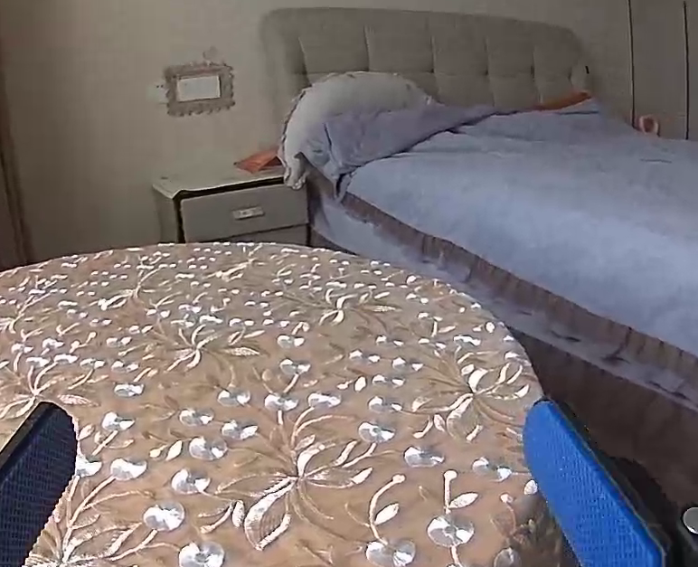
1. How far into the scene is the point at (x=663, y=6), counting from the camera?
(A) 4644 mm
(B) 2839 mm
(B)
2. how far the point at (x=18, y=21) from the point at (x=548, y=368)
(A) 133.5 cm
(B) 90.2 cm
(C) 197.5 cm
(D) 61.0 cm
(C)
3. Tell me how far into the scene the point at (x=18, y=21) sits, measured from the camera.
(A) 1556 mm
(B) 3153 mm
(A)
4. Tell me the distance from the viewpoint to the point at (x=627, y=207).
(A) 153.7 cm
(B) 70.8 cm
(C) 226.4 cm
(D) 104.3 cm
(D)
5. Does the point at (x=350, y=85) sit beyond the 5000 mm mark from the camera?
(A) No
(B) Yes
(A)
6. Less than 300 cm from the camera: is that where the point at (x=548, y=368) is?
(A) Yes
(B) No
(A)
